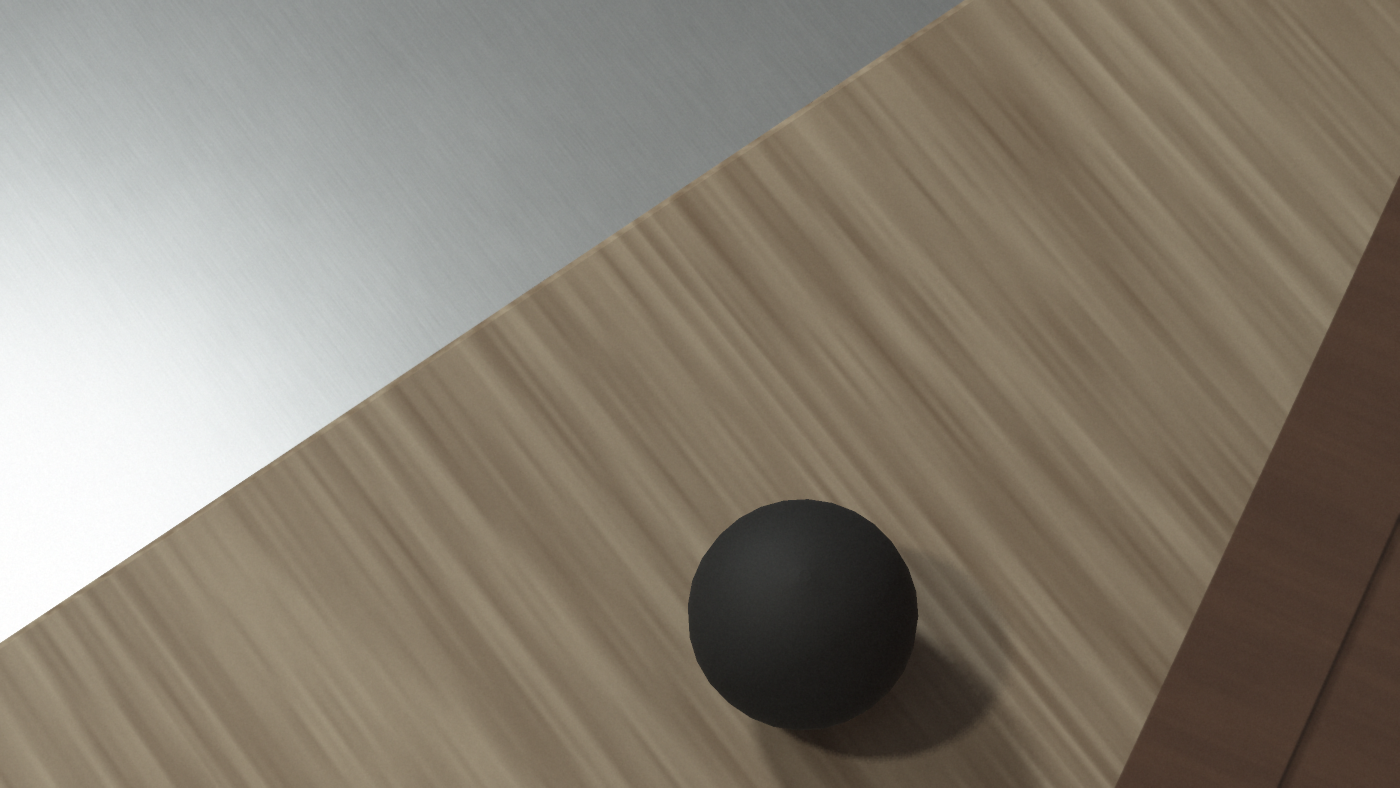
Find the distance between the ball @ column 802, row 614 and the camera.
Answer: 624 millimeters
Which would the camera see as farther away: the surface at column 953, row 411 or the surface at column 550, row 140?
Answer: The surface at column 550, row 140
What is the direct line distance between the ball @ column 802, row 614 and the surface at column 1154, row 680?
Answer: 80 millimeters
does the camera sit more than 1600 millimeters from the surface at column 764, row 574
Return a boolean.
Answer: False
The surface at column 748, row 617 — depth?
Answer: 627 millimeters
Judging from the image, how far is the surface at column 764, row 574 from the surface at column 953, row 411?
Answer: 75 millimeters
